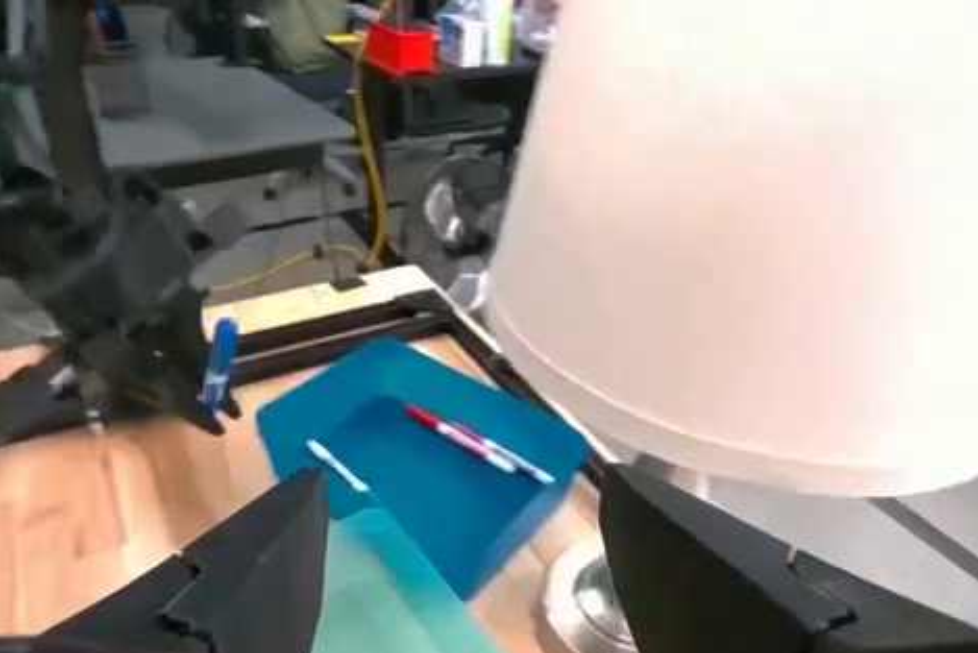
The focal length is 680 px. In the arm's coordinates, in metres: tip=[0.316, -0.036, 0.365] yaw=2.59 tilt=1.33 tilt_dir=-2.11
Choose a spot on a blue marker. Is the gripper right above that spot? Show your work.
Blue marker: pixel (217, 357)
Spot straight below the gripper: below the picture
Error right in the picture ≈ -0.130 m
Error up in the picture ≈ 0.258 m
Picture right, in the arm's axes = (cos(yaw), sin(yaw)) = (cos(2.59), sin(2.59)) = (-0.852, 0.524)
Picture up, in the arm's axes = (-sin(yaw), cos(yaw)) = (-0.524, -0.852)
Move = error right × picture right + error up × picture up = -0.130 × (-0.852, 0.524) + 0.258 × (-0.524, -0.852) = (-0.024, -0.288) m
Goal = tip + move = (0.316, -0.036) + (-0.024, -0.288) = (0.292, -0.324) m
Length of the move = √((-0.024)² + (-0.288)²) = 0.289 m
Lined up (within 0.02 m)? 0.289 ≥ 0.02, so no
